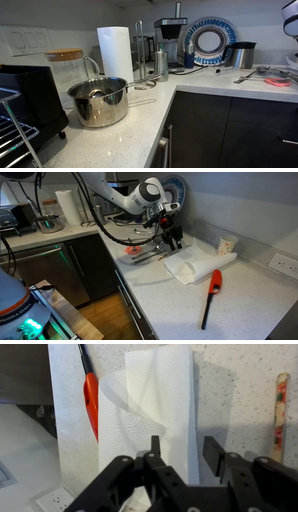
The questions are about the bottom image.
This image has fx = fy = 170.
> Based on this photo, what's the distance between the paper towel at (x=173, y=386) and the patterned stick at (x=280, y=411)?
The distance is about 11.7 centimeters.
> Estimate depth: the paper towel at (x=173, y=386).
21.5 centimeters or so.
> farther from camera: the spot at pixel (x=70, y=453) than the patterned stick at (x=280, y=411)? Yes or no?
yes
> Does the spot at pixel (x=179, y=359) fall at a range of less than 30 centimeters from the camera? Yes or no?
yes
